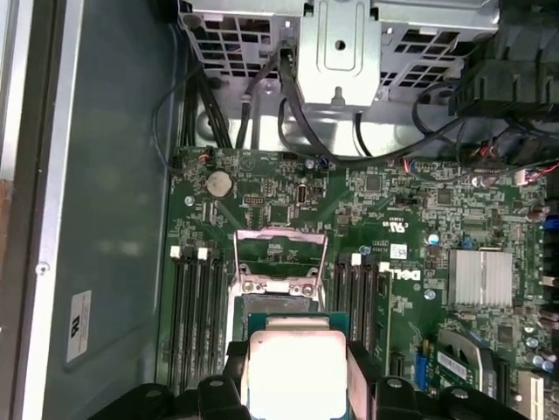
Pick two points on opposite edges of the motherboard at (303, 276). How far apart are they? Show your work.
Physical span ≈ 30.1 cm
Endpoints: (163, 266), (542, 294)
Span in the image = √((542 − 163)² + (294 − 266)²) = 380 px
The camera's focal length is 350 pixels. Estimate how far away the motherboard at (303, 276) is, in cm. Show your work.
Distance from the camera = focal length × physical span ÷ span in the image = 350 × 30.1 ÷ 380 = 27.7 cm
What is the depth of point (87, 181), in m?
0.164
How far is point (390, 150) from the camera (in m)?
0.294
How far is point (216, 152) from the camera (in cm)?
28.0
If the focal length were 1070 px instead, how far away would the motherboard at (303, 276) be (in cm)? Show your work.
Distance from the camera = focal length × physical span ÷ span in the image = 1070 × 30.1 ÷ 380 = 84.8 cm
